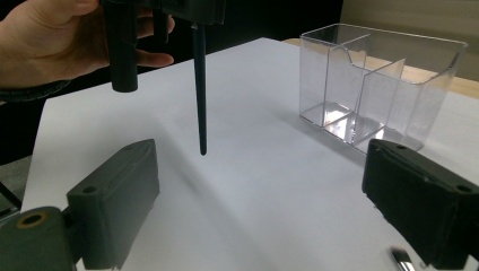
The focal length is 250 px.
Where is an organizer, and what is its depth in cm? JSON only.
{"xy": [376, 72], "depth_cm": 19.6}
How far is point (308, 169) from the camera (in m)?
0.236
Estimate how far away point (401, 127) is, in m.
0.199
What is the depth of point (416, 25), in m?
1.215
